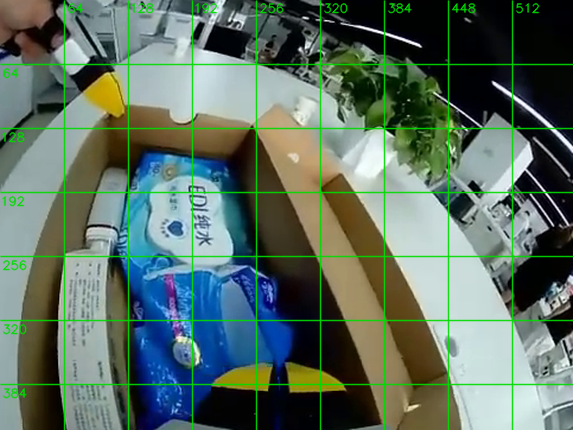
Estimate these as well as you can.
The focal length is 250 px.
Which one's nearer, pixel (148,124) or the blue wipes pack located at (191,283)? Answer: blue wipes pack located at (191,283)
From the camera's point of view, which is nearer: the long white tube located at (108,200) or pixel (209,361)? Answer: pixel (209,361)
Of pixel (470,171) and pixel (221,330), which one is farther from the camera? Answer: pixel (470,171)
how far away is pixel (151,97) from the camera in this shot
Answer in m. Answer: 0.427
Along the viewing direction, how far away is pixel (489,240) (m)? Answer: 2.228
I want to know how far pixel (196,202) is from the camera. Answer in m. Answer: 0.221
